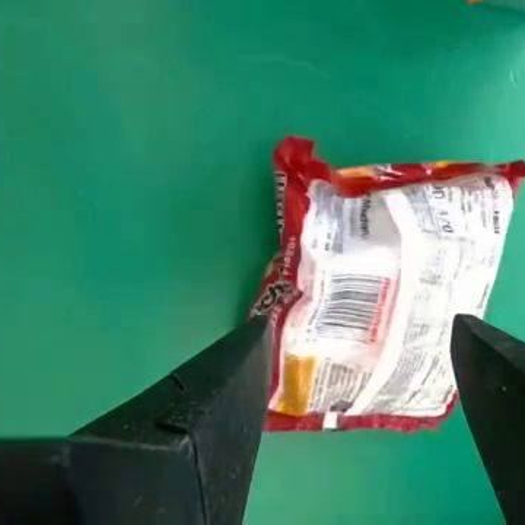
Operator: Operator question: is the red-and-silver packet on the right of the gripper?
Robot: yes
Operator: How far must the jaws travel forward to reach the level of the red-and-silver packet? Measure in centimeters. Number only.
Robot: 7.8
